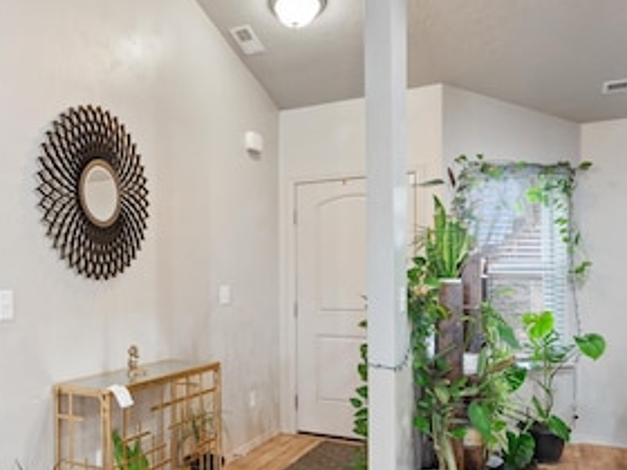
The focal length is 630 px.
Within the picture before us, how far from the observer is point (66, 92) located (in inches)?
105

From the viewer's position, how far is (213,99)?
4000 mm

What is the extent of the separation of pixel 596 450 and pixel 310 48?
336cm

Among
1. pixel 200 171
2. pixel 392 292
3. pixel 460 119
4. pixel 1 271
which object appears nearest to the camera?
pixel 1 271

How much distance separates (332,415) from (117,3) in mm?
3158

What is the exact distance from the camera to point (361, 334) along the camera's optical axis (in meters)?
4.65

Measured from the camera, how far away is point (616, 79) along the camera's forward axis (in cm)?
449

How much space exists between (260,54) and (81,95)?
1716mm

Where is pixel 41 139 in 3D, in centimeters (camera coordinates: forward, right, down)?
(250, -113, -40)

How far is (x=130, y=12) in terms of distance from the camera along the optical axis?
10.5 ft

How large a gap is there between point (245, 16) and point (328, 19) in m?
0.48

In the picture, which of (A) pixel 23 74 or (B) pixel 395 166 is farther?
(B) pixel 395 166

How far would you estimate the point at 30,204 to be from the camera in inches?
95.1

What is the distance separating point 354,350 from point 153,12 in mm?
2658

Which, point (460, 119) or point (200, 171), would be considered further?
point (460, 119)

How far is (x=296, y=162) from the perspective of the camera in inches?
193

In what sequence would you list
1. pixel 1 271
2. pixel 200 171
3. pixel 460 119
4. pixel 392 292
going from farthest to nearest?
1. pixel 460 119
2. pixel 200 171
3. pixel 392 292
4. pixel 1 271

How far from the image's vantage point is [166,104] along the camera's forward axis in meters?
3.50

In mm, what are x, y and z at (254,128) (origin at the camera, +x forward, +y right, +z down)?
(4526, -445, -736)

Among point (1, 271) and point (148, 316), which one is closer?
point (1, 271)

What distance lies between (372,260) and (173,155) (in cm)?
134

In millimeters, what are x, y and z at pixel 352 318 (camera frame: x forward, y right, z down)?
(4692, 244, 612)

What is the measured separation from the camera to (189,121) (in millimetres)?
3713
